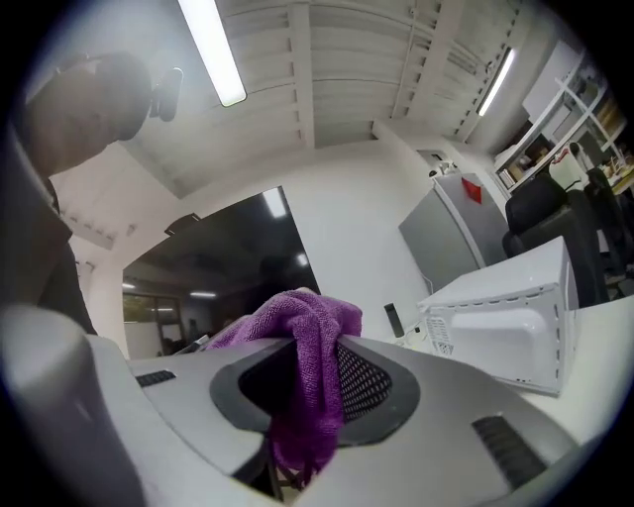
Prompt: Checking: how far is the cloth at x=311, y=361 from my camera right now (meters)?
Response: 0.09 m

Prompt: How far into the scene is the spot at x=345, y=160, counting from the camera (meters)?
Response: 1.50 m

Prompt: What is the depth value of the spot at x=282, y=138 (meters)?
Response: 1.54 m

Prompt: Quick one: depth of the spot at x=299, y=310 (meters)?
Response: 0.10 m

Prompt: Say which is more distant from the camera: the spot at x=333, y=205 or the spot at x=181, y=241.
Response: the spot at x=333, y=205

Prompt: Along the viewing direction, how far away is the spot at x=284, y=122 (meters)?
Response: 1.37 m

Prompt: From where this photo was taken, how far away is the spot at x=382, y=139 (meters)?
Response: 1.62 m

